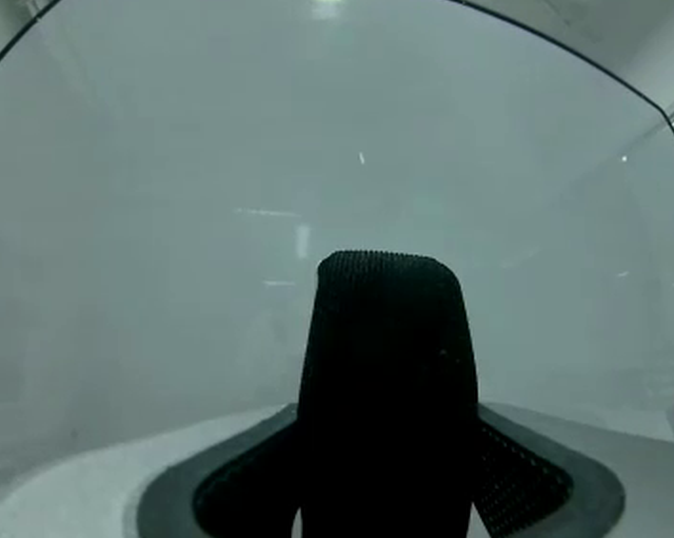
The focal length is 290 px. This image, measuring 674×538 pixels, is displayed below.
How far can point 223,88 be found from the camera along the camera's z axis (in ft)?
0.642

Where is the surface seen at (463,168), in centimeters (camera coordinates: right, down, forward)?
(9.5, -7.8, 19.8)

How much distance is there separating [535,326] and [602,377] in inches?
3.58

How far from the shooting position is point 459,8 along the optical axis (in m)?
0.290

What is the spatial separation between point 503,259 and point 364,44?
231 mm

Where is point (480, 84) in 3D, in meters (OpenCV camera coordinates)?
(0.137, -0.186, 0.232)

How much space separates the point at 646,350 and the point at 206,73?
0.470 metres

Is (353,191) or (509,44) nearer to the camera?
(353,191)

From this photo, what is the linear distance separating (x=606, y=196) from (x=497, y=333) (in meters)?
0.214

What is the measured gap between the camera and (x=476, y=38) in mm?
265

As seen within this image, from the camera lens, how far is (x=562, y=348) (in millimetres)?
171

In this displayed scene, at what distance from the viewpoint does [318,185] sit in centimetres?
18.2

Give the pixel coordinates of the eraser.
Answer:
[383, 426]

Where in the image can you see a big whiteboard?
(153,202)

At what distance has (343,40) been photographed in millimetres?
226

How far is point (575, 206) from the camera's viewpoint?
205 millimetres

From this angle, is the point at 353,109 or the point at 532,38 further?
the point at 532,38

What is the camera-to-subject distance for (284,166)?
0.599 ft

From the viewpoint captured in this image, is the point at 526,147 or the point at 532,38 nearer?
the point at 526,147
